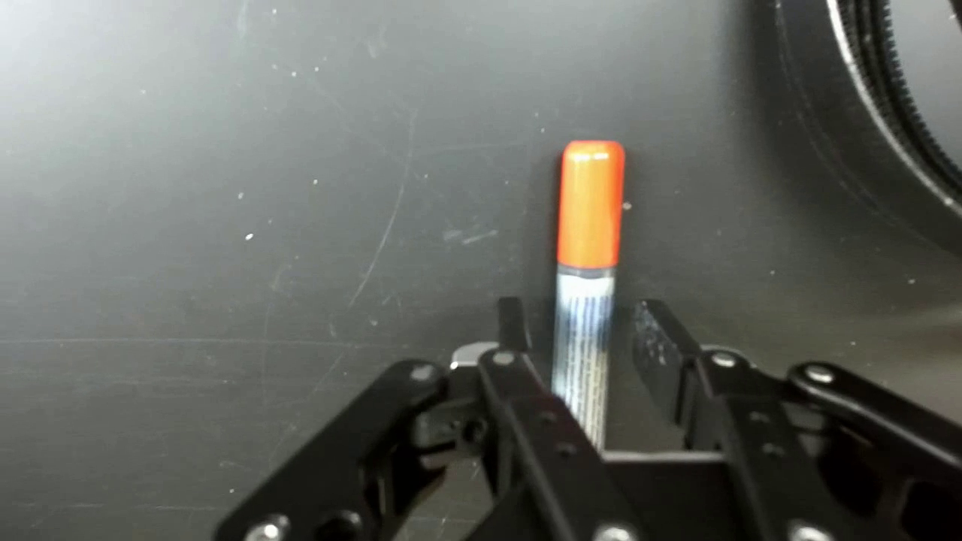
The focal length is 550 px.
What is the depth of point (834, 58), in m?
0.133
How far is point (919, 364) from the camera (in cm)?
19.2
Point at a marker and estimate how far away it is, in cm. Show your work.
Pixel: (592, 160)
Endpoints: (557, 292), (612, 295)
Size in the image = sqrt((612 - 557)**2 + (295 - 292)**2) = 55 px
True size ~ 1.7 cm
Depth = focal length * true size / size in the image = 550 * 1.7 / 55 = 17.0 cm
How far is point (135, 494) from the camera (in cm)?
20.0
